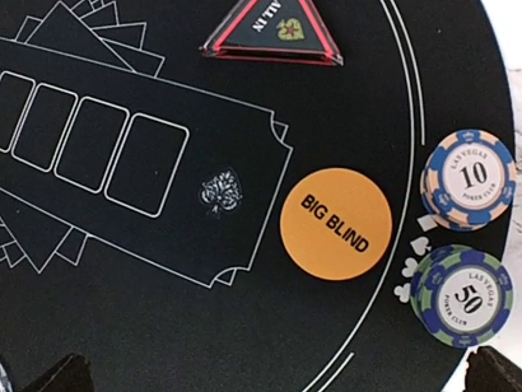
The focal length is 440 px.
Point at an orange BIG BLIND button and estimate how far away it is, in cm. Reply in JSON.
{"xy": [335, 215], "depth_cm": 18.9}
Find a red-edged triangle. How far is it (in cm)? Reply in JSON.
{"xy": [276, 24], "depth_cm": 20.8}
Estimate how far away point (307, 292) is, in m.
0.188
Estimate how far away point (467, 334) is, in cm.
15.6
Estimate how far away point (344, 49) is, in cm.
20.6
